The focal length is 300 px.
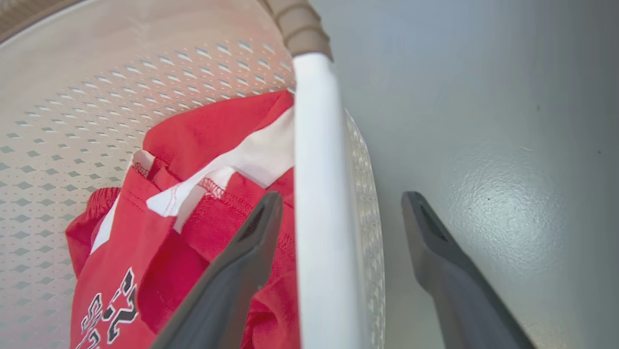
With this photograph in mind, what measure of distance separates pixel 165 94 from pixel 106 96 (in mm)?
43

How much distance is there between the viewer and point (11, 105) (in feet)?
0.670

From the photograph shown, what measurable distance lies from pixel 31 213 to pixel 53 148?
2.28 inches

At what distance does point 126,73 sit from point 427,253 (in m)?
0.213

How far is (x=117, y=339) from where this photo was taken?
0.535ft

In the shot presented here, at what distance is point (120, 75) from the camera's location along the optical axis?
203mm

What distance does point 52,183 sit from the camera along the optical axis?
258 mm

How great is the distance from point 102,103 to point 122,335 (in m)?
0.158

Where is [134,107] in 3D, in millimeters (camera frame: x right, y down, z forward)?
(-128, -49, 229)

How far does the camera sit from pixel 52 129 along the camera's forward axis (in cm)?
23.3

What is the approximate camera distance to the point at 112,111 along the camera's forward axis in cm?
23.4

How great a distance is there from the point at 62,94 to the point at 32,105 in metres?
0.022

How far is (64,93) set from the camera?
0.211m

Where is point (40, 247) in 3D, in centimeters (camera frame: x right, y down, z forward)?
(-21.8, 5.9, 25.2)

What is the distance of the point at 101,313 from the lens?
179 mm

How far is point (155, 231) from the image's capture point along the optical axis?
0.506 feet

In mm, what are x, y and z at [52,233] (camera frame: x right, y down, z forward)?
(-215, 50, 261)
